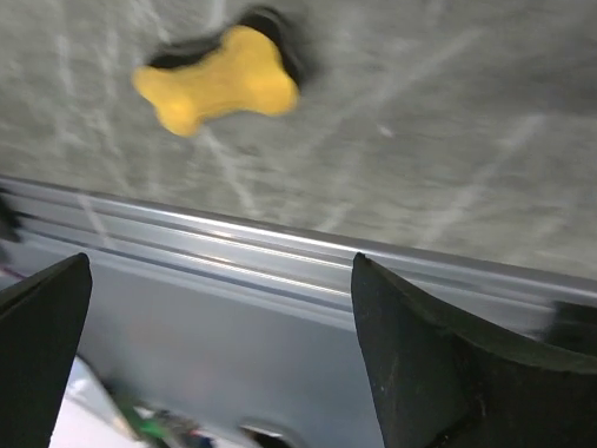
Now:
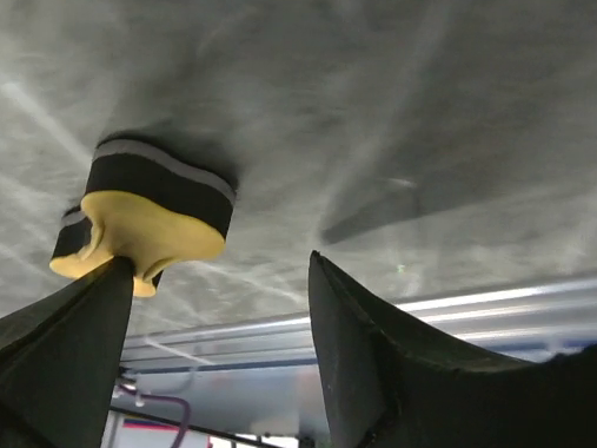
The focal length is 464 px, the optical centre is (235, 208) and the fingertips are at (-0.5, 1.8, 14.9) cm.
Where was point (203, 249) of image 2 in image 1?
[267, 101]
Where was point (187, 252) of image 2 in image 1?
[255, 101]
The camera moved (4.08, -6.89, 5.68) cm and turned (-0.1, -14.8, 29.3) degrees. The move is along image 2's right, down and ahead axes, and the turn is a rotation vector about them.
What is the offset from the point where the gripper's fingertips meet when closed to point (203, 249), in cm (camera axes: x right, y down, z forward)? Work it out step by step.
In image 1: (267, 101)
Lens distortion: small
Without the rotation = (267, 101) rotated by (0.1, 14.8, -29.3) degrees = (326, 64)
Parallax in y = 64 - 249 = -185 px
Pixels from centre = 64 - 208 = -144 px
Depth = (focal length * move down - pixels from centre * move ahead) / parallax = (464 * (-6.89) - (-144) * 5.68) / (-185) = (-3196.96 - (-817.92)) / (-185) = -2379.04 / (-185) = 12.9 cm
Right of the camera = (x - centre x) * depth / focal length = (203 - 235) * 12.9 / 464 = -0.9 cm
Down from the camera = (y - centre y) * depth / focal length = (249 - 208) * 12.9 / 464 = 1.1 cm
From the fingertips = (right, down, depth) - fingertips = (-0.9, 1.1, 12.9) - (-0.5, 1.8, 14.9) = (-0.4, -0.7, -2.0) cm
Between the fingers? no
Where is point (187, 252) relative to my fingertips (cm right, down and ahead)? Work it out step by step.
In image 1: (255, 101)
Lens distortion: small
Without the rotation = (255, 101) rotated by (0.1, 14.8, -29.3) degrees = (316, 70)
Parallax in y = 70 - 252 = -182 px
Pixels from centre = 70 - 208 = -138 px
Depth = (focal length * move down - pixels from centre * move ahead) / parallax = (464 * (-6.89) - (-138) * 5.68) / (-182) = (-3196.96 - (-783.84)) / (-182) = -2413.12 / (-182) = 13.3 cm
Right of the camera = (x - centre x) * depth / focal length = (187 - 235) * 13.3 / 464 = -1.4 cm
Down from the camera = (y - centre y) * depth / focal length = (252 - 208) * 13.3 / 464 = 1.3 cm
From the fingertips = (right, down, depth) - fingertips = (-1.4, 1.3, 13.3) - (-0.5, 1.8, 14.9) = (-0.9, -0.5, -1.6) cm
Between the fingers? maybe
